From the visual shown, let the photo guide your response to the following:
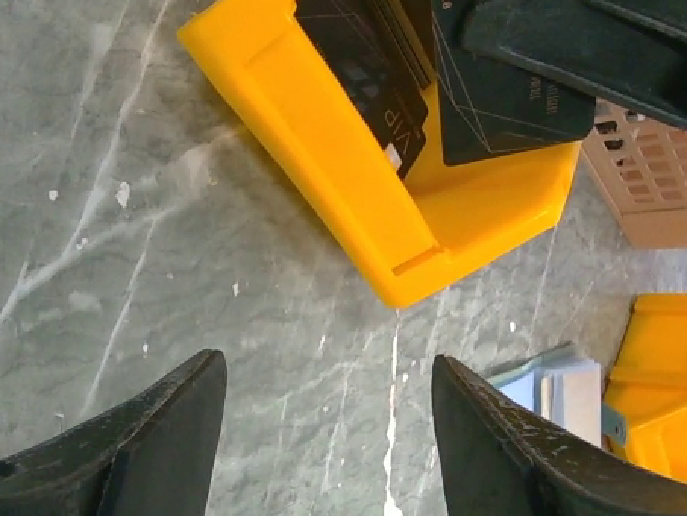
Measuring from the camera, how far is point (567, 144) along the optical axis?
22.0 centimetres

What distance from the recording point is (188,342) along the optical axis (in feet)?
0.605

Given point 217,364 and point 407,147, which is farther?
point 407,147

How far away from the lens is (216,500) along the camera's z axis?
189 mm

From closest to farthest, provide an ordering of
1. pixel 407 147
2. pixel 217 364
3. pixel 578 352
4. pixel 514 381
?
1. pixel 217 364
2. pixel 407 147
3. pixel 514 381
4. pixel 578 352

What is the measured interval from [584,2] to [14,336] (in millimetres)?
182

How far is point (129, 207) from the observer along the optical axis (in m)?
0.171

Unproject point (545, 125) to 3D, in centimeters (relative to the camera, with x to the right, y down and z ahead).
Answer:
(6.9, -4.5, 20.7)

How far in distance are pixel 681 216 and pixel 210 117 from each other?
428 mm

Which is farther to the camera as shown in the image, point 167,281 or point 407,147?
point 407,147

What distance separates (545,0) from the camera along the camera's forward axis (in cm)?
17.7

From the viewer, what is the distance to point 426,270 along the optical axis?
0.209m

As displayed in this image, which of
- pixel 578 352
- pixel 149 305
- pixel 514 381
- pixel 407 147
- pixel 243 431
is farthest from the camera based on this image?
pixel 578 352

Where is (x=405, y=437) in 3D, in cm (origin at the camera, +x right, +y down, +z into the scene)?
(2.9, 8.3, 26.9)

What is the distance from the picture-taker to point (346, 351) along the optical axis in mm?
241

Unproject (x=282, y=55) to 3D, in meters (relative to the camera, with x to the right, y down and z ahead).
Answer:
(-0.016, -0.054, 0.163)

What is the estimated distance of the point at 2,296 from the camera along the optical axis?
14.4 centimetres

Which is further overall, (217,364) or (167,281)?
(167,281)

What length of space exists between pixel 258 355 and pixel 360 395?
0.196 ft

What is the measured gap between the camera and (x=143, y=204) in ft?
0.573

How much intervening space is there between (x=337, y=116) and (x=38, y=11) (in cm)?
8.3

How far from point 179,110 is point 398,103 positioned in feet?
0.313

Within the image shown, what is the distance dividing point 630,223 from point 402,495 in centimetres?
36.0
